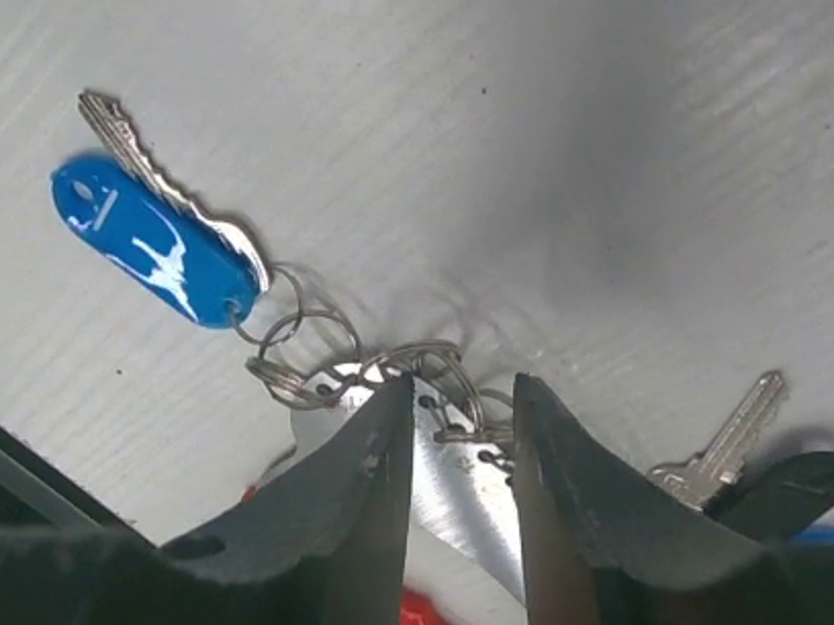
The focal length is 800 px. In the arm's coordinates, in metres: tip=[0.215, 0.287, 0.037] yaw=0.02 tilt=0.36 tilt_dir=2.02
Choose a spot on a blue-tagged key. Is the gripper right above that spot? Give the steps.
Blue-tagged key: pixel (109, 209)
Spot straight below the gripper: (481, 320)
Gap right in the image ≈ -0.078 m
Gap up in the image ≈ 0.023 m
Image right, in the arm's axes = (cos(yaw), sin(yaw)) = (cos(0.02), sin(0.02)) = (1.000, 0.020)
Image up, in the arm's axes = (-sin(yaw), cos(yaw)) = (-0.020, 1.000)
Move = gap right · image right + gap up · image up = -0.078 · (1.000, 0.020) + 0.023 · (-0.020, 1.000) = (-0.078, 0.021) m
Target = tip + move = (0.215, 0.287) + (-0.078, 0.021) = (0.137, 0.308) m
Length of the move = √((-0.078)² + 0.021²) = 0.081 m
Lined up (within 0.02 m)? 0.081 ≥ 0.02, so no
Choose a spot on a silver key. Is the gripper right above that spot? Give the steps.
Silver key: pixel (105, 115)
Spot straight below the gripper: (481, 320)
Gap right in the image ≈ -0.075 m
Gap up in the image ≈ 0.043 m
Image right, in the arm's axes = (cos(yaw), sin(yaw)) = (cos(0.02), sin(0.02)) = (1.000, 0.020)
Image up, in the arm's axes = (-sin(yaw), cos(yaw)) = (-0.020, 1.000)
Move = gap right · image right + gap up · image up = -0.075 · (1.000, 0.020) + 0.043 · (-0.020, 1.000) = (-0.076, 0.041) m
Target = tip + move = (0.215, 0.287) + (-0.076, 0.041) = (0.139, 0.328) m
Length of the move = √((-0.076)² + 0.041²) = 0.086 m
Lined up (within 0.02 m)? 0.086 ≥ 0.02, so no
